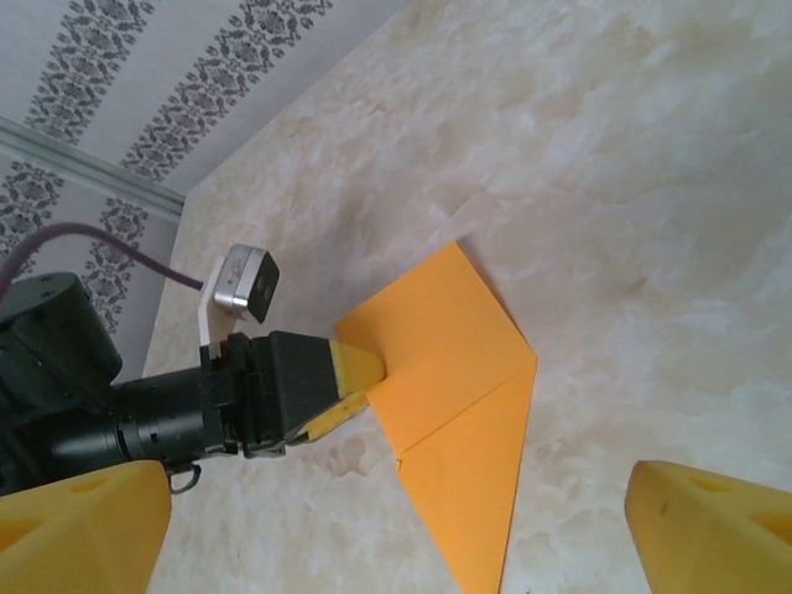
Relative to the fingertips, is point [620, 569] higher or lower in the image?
lower

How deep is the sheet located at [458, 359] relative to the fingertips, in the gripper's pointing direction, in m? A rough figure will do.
0.17

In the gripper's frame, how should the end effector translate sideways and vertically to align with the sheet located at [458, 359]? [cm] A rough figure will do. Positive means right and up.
[4, -8]

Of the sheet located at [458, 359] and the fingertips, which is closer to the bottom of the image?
the fingertips

